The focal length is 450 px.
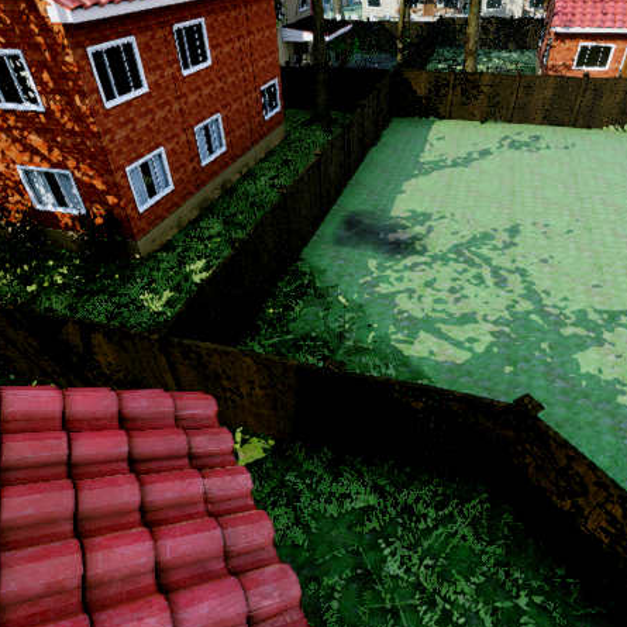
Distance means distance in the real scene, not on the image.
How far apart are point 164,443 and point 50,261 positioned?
43.7 ft

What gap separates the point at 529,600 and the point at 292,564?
3.76 meters

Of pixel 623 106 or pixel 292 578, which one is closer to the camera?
pixel 292 578

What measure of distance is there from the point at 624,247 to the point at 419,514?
40.4 ft

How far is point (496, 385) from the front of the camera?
10.1 m

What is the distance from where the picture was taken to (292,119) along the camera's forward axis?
89.2 ft

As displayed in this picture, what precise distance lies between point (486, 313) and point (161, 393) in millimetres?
9773

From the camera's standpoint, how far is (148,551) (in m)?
3.30

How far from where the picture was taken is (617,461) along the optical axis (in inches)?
333

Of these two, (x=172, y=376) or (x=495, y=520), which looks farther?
(x=172, y=376)

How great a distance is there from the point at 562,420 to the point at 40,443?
372 inches

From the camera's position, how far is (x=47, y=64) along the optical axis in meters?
12.0

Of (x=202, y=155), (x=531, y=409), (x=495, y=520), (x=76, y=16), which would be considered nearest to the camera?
(x=531, y=409)

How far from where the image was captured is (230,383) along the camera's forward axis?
857 centimetres

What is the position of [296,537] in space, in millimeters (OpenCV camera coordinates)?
(-281, 3841, 7473)

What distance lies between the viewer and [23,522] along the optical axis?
10.5 feet

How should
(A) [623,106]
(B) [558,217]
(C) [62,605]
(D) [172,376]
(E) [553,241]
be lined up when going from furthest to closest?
(A) [623,106] > (B) [558,217] > (E) [553,241] > (D) [172,376] > (C) [62,605]

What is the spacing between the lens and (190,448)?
175 inches

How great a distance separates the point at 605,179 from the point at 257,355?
18.5 meters

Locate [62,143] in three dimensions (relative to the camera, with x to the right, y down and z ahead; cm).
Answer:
(-701, -473, 1334)

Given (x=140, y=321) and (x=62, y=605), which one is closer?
(x=62, y=605)

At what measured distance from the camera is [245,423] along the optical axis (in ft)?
30.3

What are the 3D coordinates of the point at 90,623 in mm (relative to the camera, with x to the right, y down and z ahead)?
(-1399, 1960, 2778)
